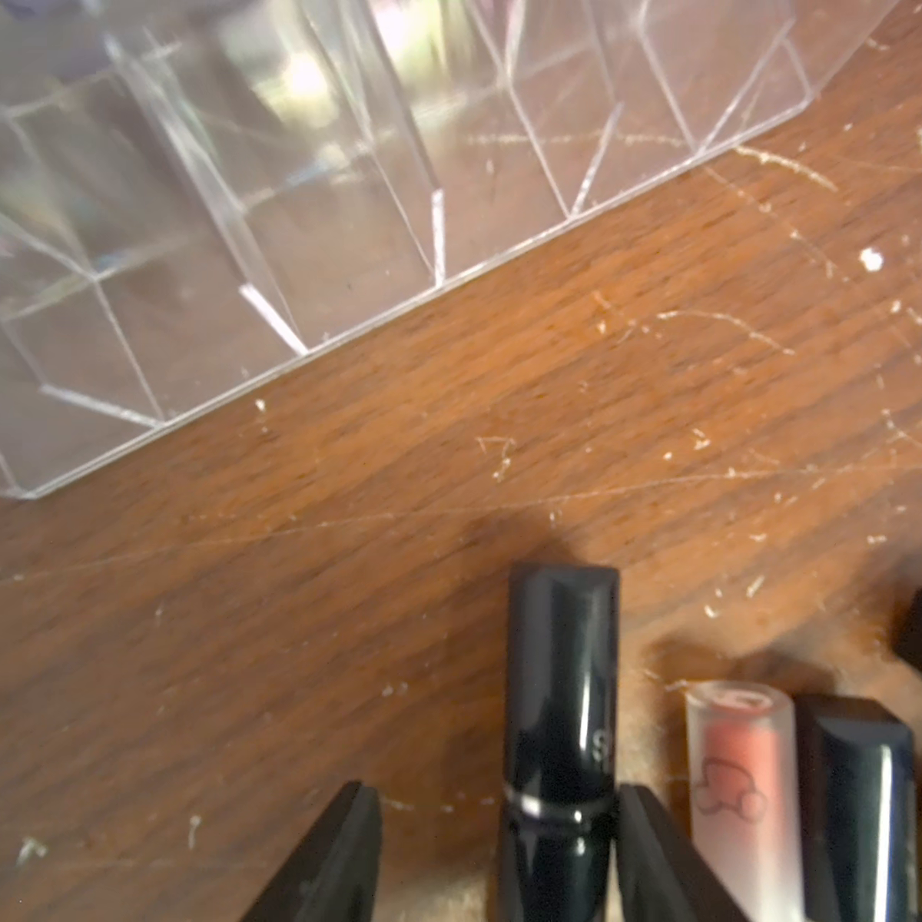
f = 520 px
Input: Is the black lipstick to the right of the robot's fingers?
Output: yes
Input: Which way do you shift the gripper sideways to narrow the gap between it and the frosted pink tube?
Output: right
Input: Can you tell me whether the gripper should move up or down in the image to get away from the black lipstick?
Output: down
